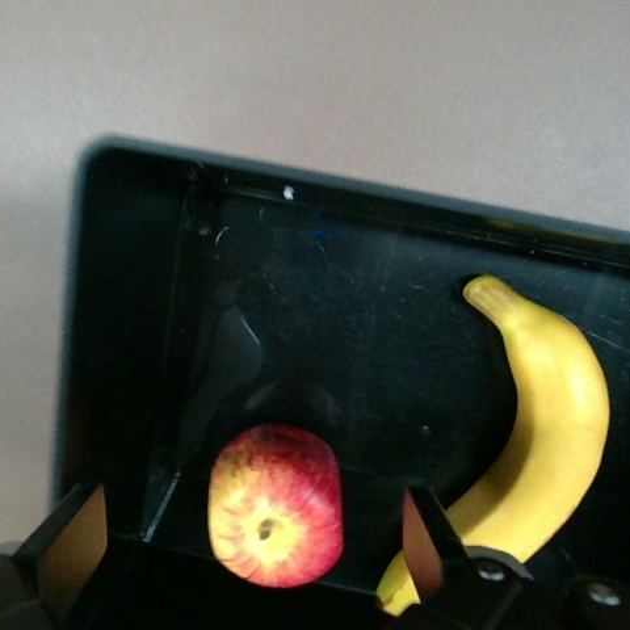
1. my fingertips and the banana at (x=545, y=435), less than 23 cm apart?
yep
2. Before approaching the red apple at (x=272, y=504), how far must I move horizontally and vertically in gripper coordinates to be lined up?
right by 0.4 cm; down by 2.6 cm
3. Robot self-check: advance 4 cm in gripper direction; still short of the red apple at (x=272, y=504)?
yep
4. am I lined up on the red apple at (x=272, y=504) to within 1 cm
nope
